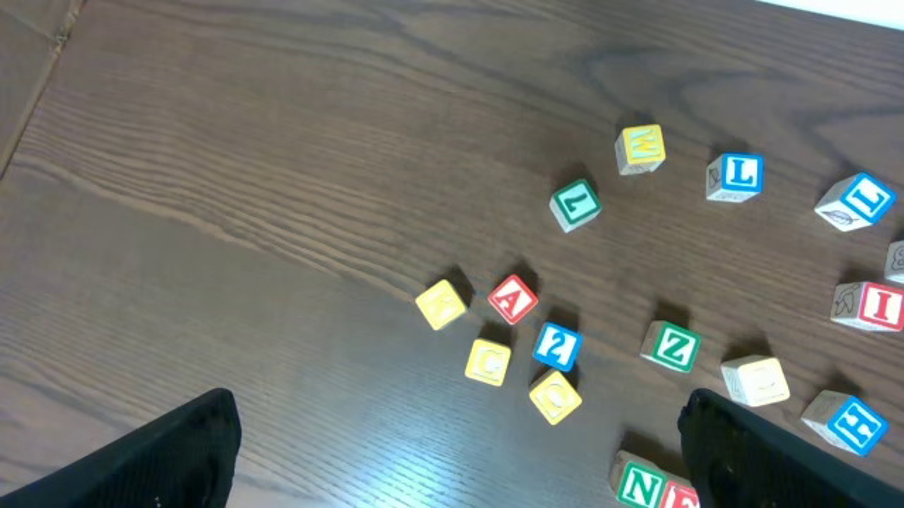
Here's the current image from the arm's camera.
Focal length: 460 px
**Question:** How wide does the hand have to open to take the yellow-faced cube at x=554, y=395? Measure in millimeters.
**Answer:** 31 mm

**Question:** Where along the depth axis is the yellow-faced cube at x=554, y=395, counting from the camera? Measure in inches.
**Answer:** 13.7 in

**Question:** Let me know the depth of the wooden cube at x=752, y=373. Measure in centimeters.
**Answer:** 33.4 cm

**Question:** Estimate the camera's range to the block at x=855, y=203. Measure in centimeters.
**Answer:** 34.3 cm

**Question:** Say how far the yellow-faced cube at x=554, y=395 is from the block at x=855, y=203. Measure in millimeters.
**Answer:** 270 mm

